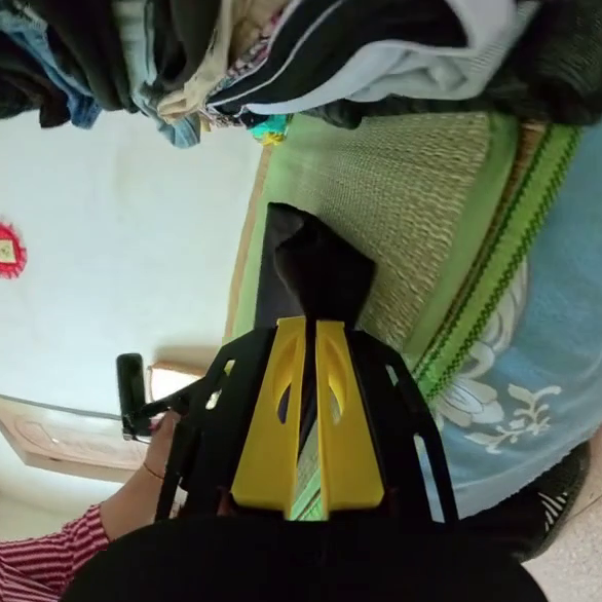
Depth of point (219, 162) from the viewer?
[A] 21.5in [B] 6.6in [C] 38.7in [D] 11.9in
C
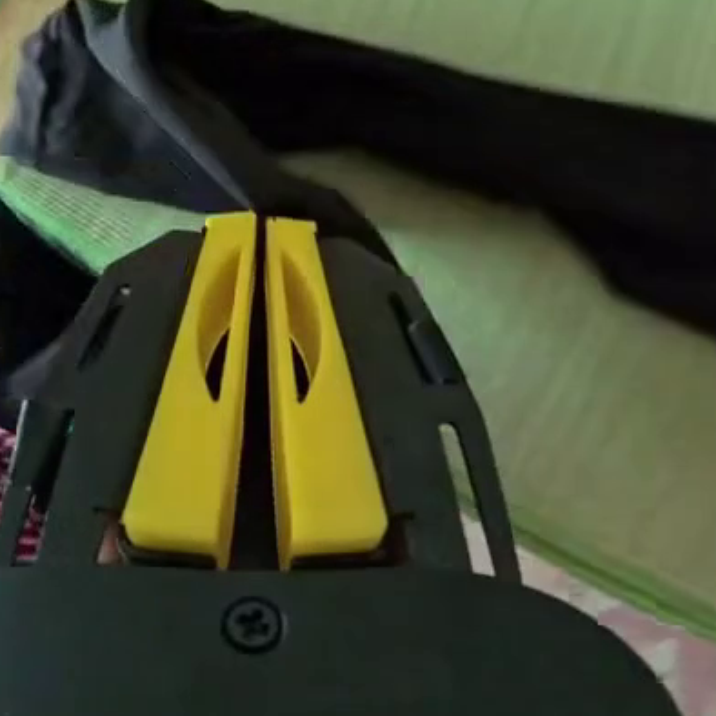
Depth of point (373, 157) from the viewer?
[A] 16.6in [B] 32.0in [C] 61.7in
A
